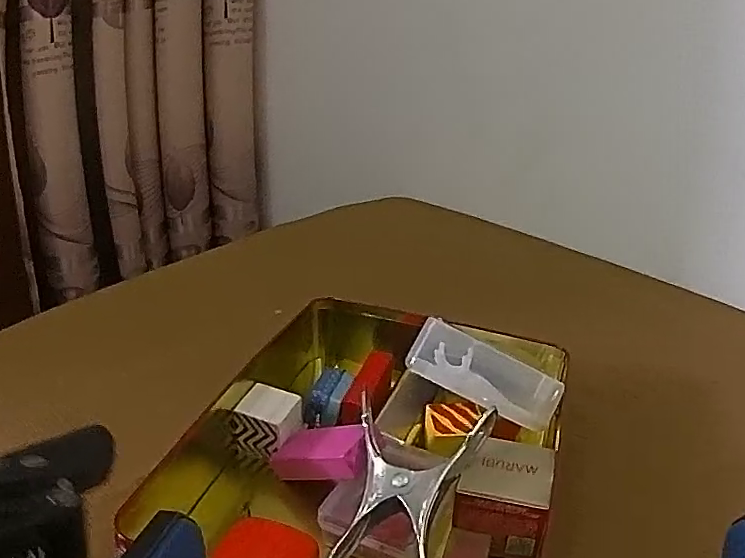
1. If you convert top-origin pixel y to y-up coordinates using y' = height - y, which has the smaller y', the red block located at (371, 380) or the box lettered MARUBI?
the box lettered MARUBI
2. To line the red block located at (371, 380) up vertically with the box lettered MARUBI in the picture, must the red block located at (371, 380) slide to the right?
yes
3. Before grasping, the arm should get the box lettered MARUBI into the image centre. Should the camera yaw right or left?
right
